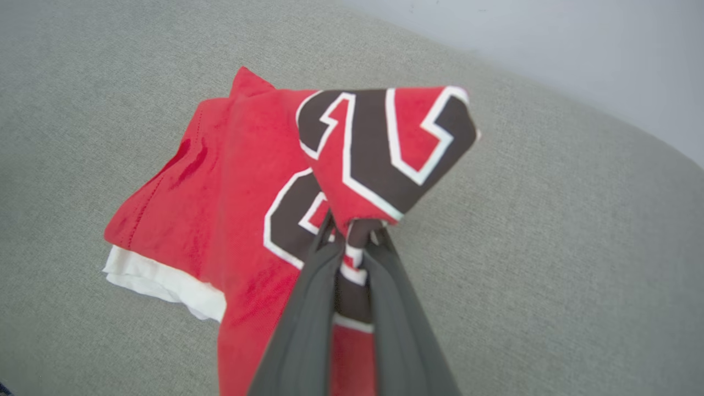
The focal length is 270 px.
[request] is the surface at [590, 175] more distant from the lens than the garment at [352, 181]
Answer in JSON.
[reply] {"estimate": true}
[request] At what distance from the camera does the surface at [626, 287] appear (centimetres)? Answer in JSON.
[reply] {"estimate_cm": 21.1}
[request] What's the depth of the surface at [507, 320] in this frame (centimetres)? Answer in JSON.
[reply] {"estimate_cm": 19.4}
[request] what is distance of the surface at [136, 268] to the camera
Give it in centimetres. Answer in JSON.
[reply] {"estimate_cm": 18.3}
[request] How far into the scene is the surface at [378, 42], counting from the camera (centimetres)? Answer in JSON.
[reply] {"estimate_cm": 31.8}
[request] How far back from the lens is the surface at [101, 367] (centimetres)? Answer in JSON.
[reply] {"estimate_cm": 17.9}
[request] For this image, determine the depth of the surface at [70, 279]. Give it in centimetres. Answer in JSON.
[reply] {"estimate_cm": 19.6}
